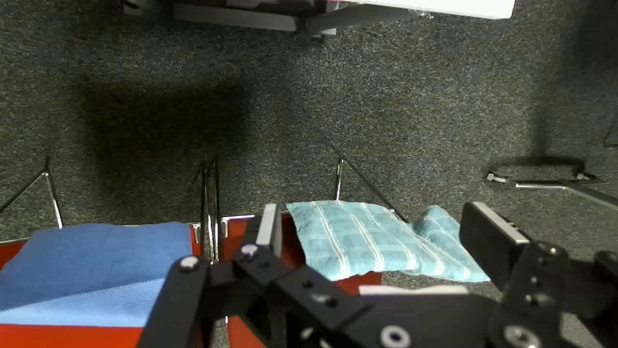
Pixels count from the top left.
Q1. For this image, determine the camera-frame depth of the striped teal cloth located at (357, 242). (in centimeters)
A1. The depth is 55.1 centimeters.

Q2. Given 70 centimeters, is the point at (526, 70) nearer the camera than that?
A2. No.

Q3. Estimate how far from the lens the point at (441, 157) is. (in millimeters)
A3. The depth is 1412 millimeters.

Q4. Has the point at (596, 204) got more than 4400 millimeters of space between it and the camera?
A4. No.

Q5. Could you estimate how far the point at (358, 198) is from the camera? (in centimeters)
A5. Depth: 137.5 centimeters.

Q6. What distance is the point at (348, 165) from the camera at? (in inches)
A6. 51.4 inches or so.

